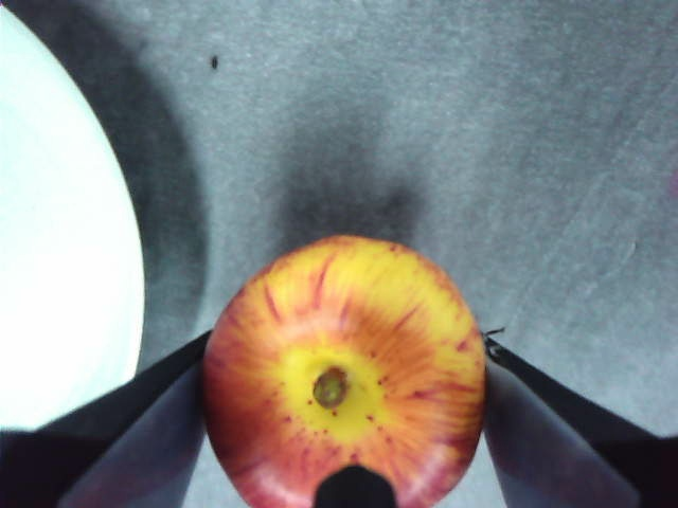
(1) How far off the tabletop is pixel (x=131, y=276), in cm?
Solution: Its height is 1.9 cm.
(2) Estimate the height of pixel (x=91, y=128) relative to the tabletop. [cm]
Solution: Its height is 1.8 cm.
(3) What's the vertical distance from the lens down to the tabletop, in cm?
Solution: It's 16.3 cm up.
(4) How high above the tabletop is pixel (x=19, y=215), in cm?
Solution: It's 0.0 cm up.
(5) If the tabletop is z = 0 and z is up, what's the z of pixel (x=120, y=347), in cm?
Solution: It's 1.7 cm up.
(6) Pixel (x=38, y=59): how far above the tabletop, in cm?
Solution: Its height is 1.8 cm.
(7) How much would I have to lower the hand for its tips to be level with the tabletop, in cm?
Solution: The drop is 3.2 cm.
